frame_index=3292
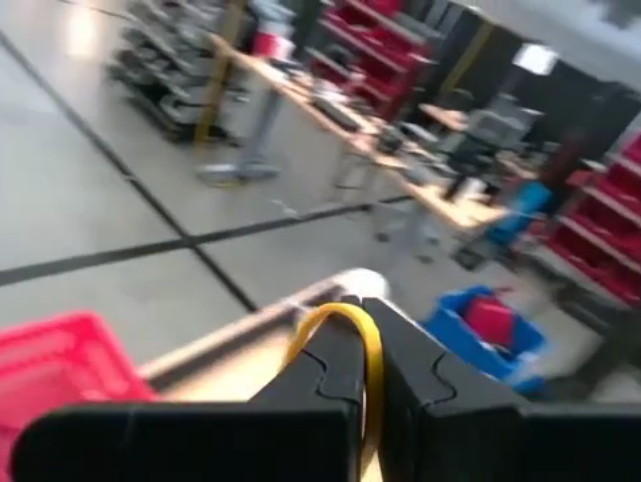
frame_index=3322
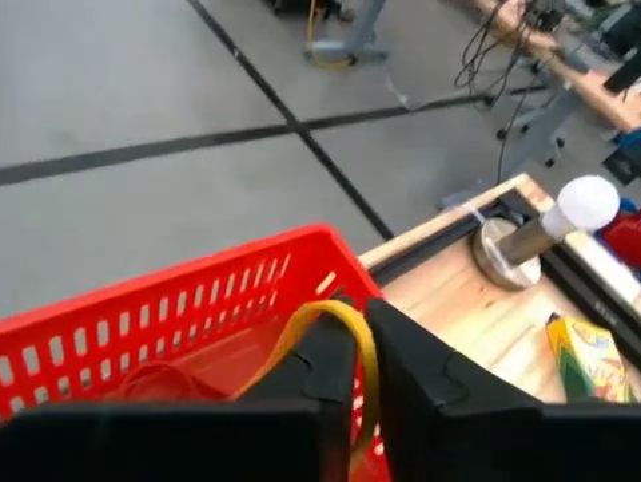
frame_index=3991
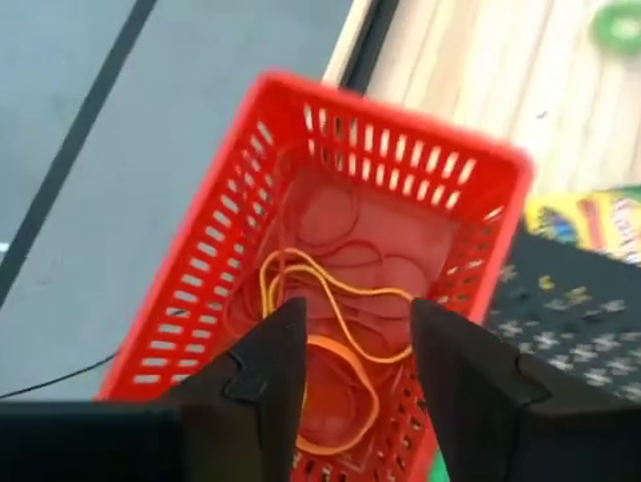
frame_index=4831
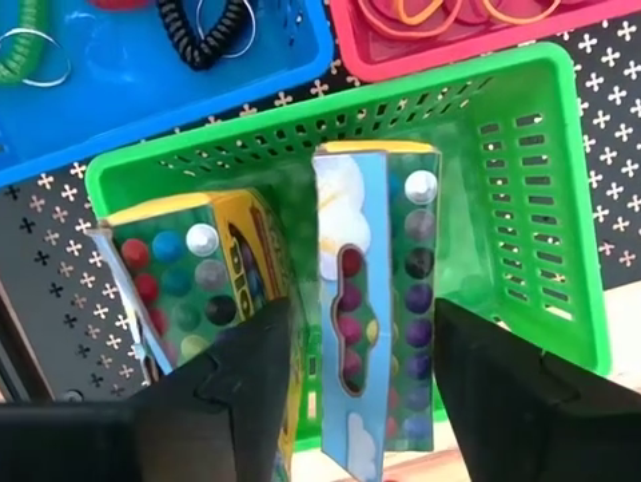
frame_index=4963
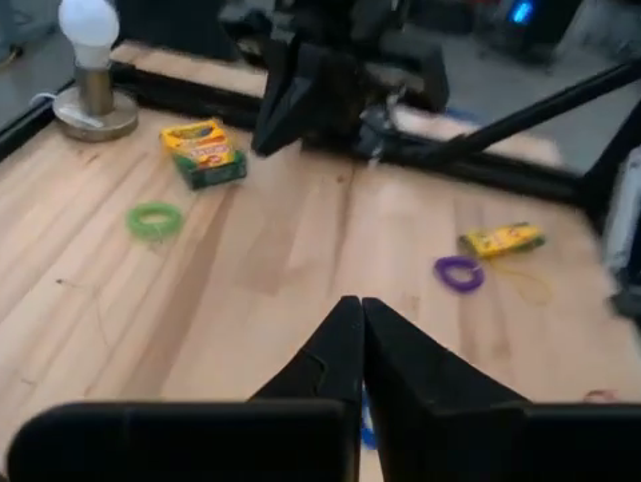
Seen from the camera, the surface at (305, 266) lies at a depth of 1.5 feet.
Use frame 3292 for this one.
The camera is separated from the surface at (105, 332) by 1.0 feet.
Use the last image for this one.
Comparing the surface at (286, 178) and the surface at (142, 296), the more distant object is the surface at (286, 178).
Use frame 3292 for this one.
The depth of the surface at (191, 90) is 9.0 feet.
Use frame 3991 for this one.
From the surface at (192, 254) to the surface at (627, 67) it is 1.3 feet.
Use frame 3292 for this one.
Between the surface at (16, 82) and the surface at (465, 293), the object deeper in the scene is the surface at (16, 82).
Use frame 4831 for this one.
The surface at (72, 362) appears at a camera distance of 0.7 feet.
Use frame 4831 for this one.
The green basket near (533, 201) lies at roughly 0.5 feet from the camera.
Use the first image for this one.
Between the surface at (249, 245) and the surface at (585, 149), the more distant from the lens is the surface at (585, 149).
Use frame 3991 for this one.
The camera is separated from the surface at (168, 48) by 4.8 feet.
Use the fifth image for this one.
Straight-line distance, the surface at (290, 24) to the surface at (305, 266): 0.8 feet.
